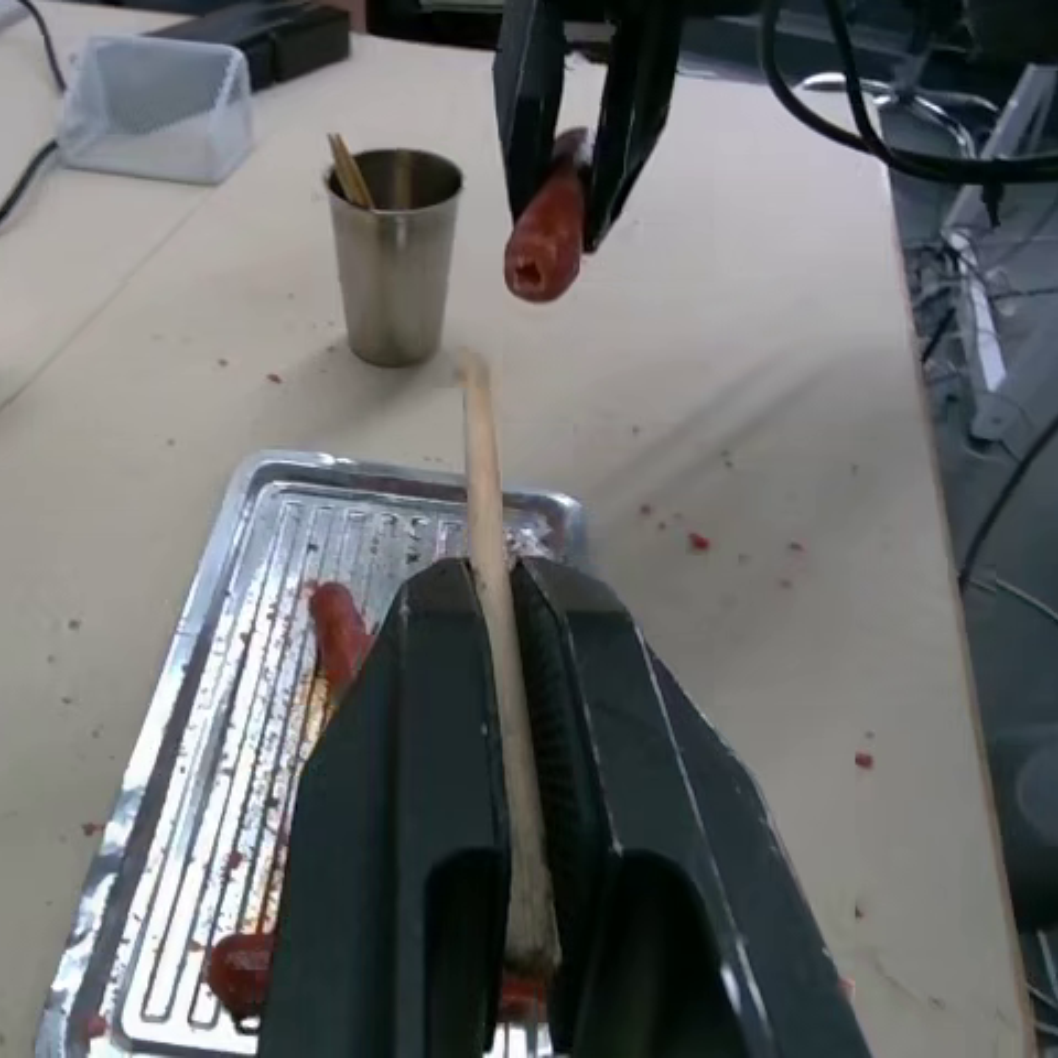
Of the tray and the small grey tapered metal cup, nearest the camera position is the tray.
The small grey tapered metal cup is approximately five centimetres in width.
In the real world, the longest dimension of the small grey tapered metal cup is about nine centimetres.
The vector from the tray seen at (190, 860) to the small grey tapered metal cup seen at (395, 243) has a length of twenty-five centimetres.
